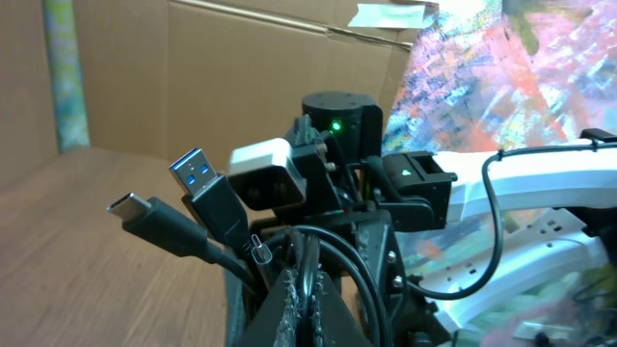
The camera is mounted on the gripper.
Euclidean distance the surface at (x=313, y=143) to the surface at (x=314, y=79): 63 centimeters.
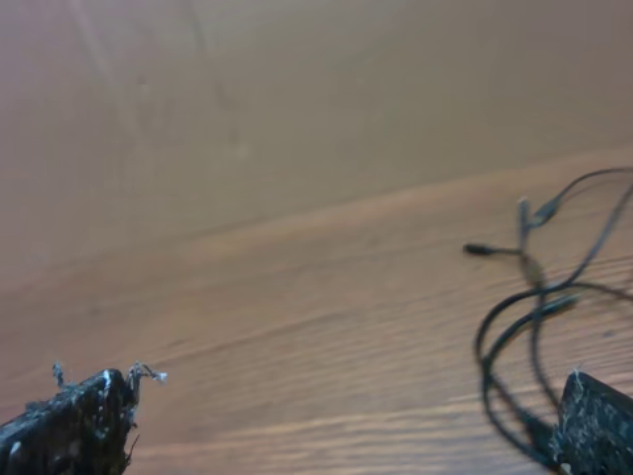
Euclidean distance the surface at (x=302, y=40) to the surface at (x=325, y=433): 46 centimeters.
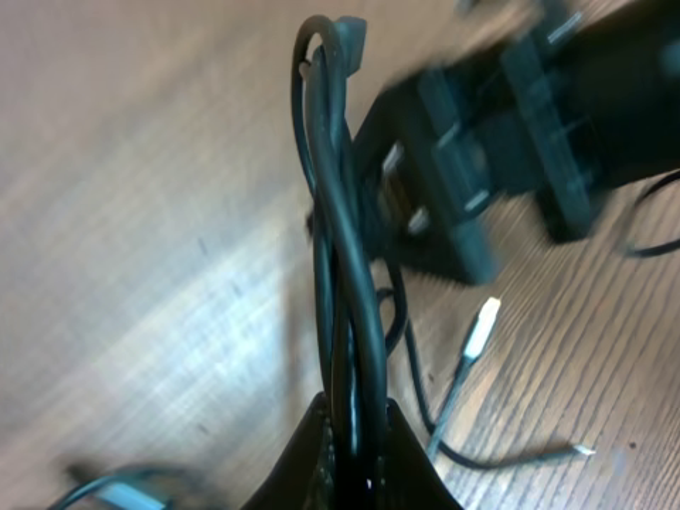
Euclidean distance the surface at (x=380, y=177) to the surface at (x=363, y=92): 19 centimeters.
